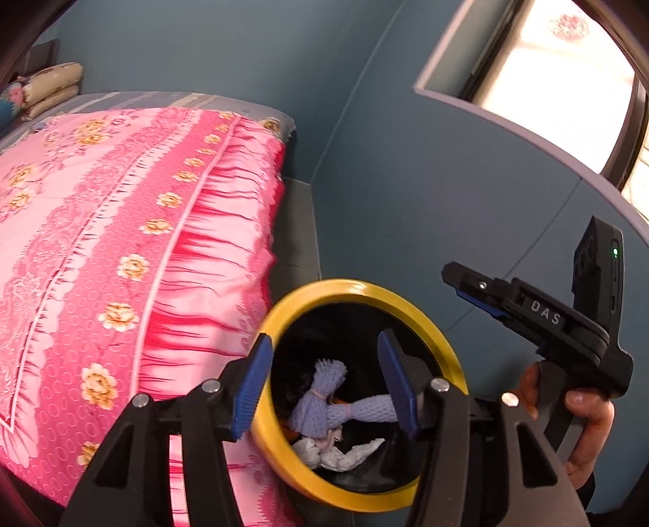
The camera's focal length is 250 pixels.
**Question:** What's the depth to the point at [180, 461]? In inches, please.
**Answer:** 6.2 inches

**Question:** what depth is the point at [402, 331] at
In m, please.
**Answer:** 0.341 meters

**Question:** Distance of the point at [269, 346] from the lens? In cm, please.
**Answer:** 11.2 centimeters

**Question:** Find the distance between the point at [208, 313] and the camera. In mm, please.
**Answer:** 277 millimeters

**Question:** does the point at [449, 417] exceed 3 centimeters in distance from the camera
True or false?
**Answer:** true

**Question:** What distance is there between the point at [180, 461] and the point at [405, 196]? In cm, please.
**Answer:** 72.3 centimeters

